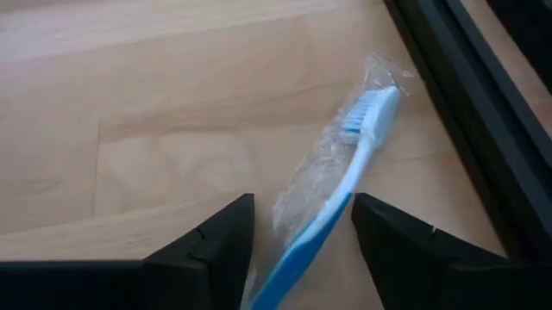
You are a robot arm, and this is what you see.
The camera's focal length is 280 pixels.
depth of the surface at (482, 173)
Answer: 103 mm
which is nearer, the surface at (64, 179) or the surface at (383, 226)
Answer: the surface at (383, 226)
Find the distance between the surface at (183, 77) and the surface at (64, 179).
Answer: 65 mm
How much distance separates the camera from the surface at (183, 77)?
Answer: 125 mm
